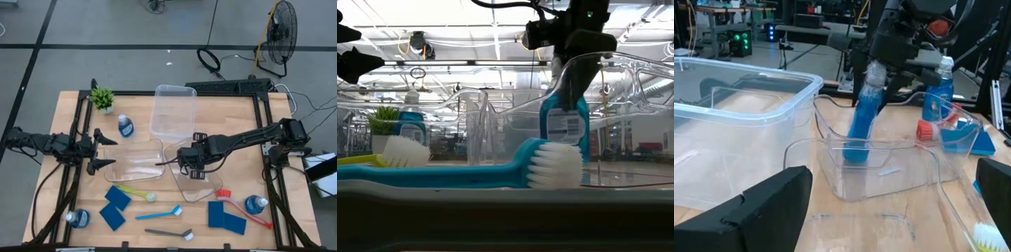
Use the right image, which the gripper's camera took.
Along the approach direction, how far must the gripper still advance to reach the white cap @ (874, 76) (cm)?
About 24.8 centimetres
